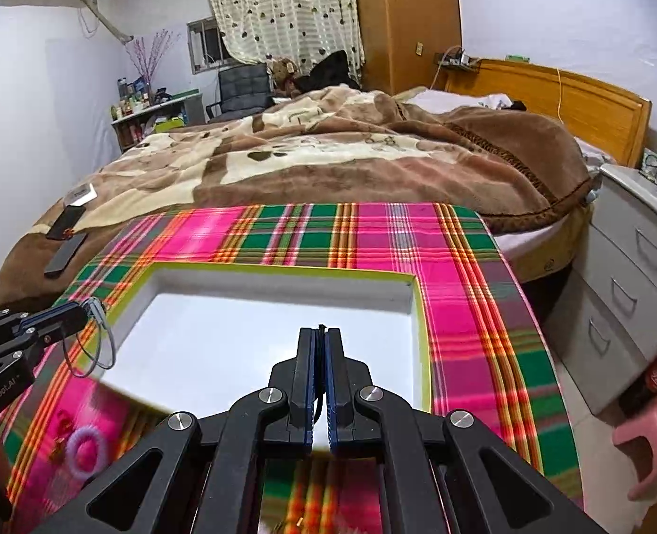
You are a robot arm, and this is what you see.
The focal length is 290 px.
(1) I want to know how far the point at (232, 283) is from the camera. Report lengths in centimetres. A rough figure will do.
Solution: 28 centimetres.
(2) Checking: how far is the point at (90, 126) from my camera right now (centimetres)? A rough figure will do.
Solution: 144 centimetres.
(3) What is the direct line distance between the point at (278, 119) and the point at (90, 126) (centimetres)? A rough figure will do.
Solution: 164 centimetres.
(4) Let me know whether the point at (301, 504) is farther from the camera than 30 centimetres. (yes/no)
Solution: No.
